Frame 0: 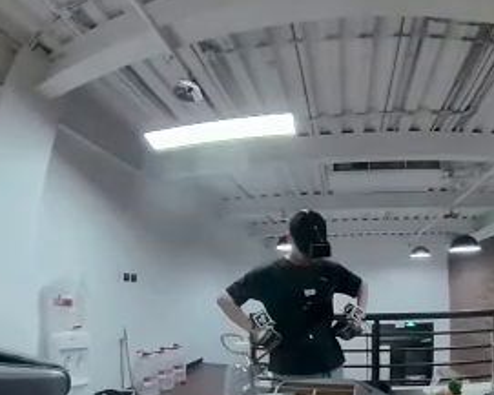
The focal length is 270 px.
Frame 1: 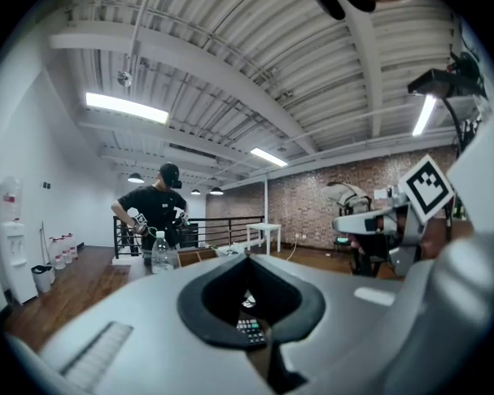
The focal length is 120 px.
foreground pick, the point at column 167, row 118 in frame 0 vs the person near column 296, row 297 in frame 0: The person near column 296, row 297 in frame 0
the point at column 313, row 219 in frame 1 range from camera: 3.27 meters
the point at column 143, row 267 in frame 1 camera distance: 0.62 meters
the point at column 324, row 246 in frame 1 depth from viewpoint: 2.97 meters
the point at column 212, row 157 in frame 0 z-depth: 3.47 meters
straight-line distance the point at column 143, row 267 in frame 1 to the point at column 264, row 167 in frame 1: 4.10 meters
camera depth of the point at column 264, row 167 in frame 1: 4.19 meters
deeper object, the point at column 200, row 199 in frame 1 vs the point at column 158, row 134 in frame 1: The point at column 200, row 199 in frame 1
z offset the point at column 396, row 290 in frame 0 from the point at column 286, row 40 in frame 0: 3.01 meters
